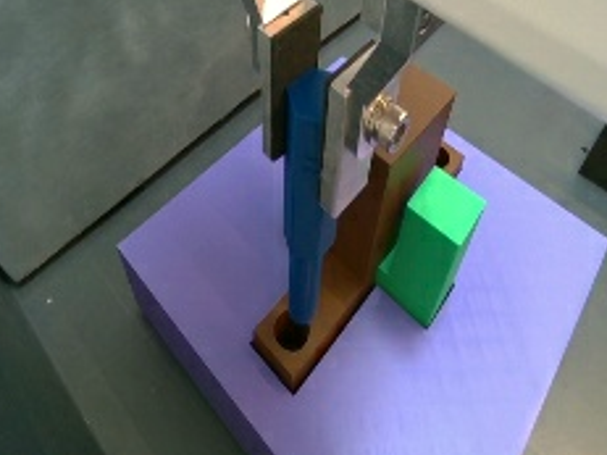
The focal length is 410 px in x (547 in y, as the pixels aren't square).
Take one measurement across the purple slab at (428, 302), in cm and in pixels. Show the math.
Physical span ≈ 24.2 cm
Edge pixels: (242, 441), (559, 206)
Span in the image = √((559 - 242)² + (441 - 206)²) = 395 px
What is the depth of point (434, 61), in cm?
46.5
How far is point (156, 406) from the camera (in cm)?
26.6
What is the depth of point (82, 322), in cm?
29.4
